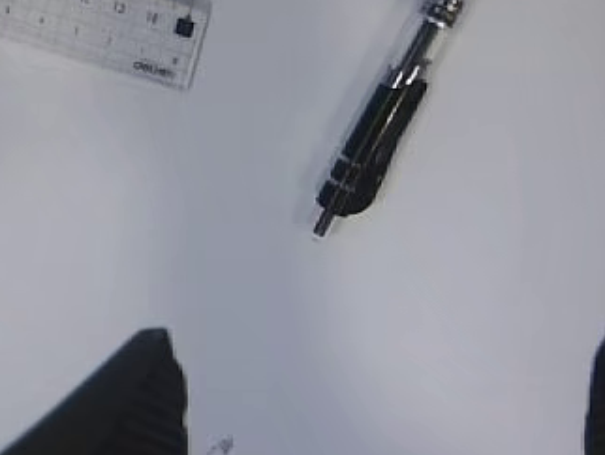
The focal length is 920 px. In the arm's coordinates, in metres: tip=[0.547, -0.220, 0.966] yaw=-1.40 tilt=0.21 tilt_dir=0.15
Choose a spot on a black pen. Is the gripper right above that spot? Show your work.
Black pen: at (359, 170)
Where the gripper would land: (368, 123)
Gap right in the image ≈ -0.002 m
Gap up in the image ≈ -0.014 m
Image right, in the arm's axes = (cos(yaw), sin(yaw)) = (cos(-1.40), sin(-1.40)) = (0.170, -0.985)
Image up, in the arm's axes = (-sin(yaw), cos(yaw)) = (0.985, 0.170)
Move = gap right * image right + gap up * image up = -0.002 * (0.170, -0.985) + (-0.014) * (0.985, 0.170) = (-0.014, 0.000) m
New position = tip + move = (0.547, -0.220) + (-0.014, 0.000) = (0.533, -0.220) m
Length of the move = sqrt((-0.014)^2 + 0.000^2) = 0.014 m
Lined up (within 0.02 m)? 0.014 < 0.02, so yes
